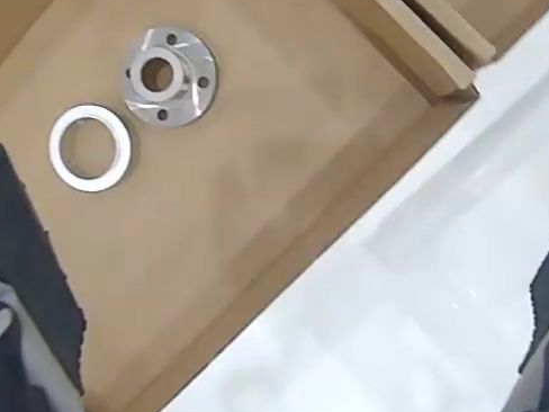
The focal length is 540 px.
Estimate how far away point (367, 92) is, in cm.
29.1
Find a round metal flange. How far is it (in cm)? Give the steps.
Location: (167, 83)
Endpoints: (169, 27), (169, 126)
Apparent span = 126 - 27 = 99 px
True span: about 5.6 cm
Depth = focal length * true span / apparent span = 540 * 5.6 / 99 = 30.5 cm
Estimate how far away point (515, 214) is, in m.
0.287
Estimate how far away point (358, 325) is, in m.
0.303
